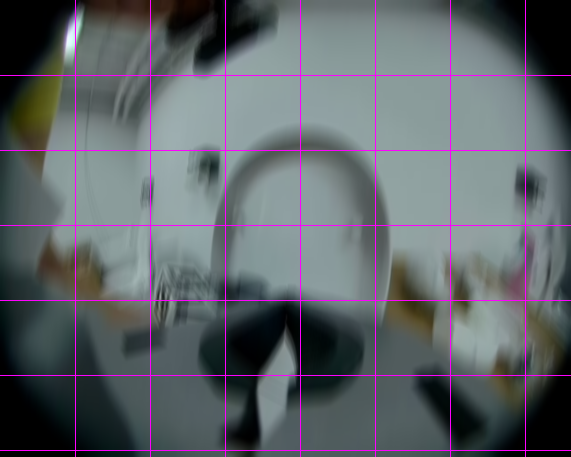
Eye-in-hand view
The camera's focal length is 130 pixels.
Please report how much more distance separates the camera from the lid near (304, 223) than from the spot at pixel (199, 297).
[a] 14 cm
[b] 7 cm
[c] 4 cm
b
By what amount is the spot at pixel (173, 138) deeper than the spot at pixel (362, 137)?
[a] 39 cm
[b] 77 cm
a
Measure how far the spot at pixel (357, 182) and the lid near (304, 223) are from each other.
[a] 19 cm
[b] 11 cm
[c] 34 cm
b
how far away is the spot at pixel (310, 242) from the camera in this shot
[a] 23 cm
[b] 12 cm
a
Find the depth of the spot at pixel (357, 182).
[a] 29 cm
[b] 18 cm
b
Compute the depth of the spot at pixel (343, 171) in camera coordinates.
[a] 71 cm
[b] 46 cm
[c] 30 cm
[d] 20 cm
d
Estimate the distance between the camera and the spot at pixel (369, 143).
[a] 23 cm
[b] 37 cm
b
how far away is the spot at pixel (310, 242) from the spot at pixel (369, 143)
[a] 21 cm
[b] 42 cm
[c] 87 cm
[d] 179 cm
b
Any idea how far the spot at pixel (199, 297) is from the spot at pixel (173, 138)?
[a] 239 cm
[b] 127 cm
b
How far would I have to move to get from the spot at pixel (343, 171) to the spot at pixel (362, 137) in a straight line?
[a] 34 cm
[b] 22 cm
a
